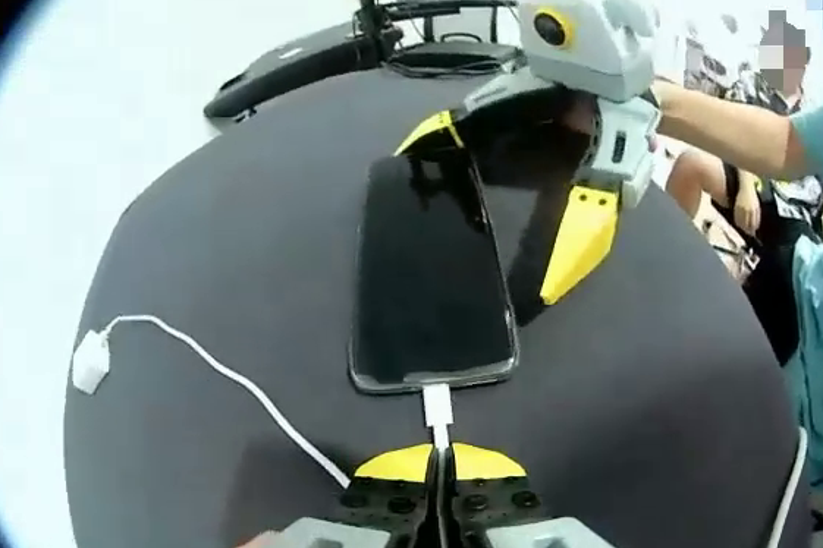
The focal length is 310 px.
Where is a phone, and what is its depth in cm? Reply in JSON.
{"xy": [433, 312], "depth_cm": 14.3}
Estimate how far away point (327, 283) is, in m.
0.17
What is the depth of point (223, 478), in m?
0.12
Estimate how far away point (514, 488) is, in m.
0.07
